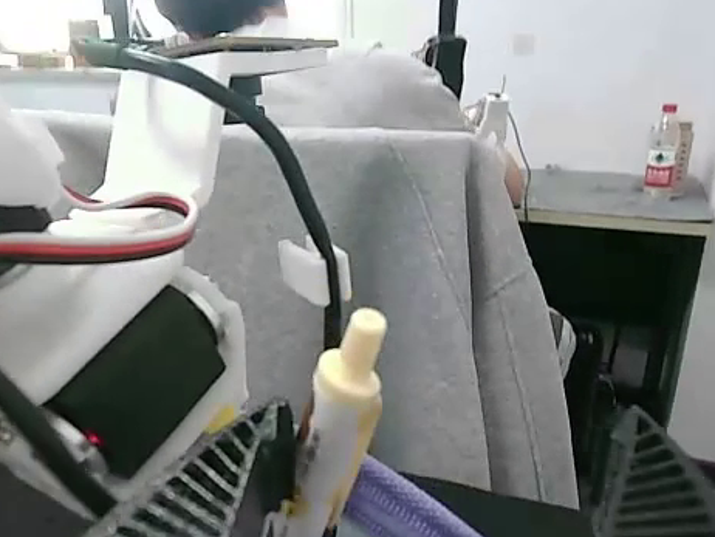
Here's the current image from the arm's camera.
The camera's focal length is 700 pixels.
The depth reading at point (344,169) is 58 cm.
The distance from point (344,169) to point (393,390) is 19 cm.
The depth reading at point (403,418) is 59 cm.
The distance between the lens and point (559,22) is 176 cm.
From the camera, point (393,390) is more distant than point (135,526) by 50 cm.
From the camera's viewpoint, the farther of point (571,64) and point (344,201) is point (571,64).
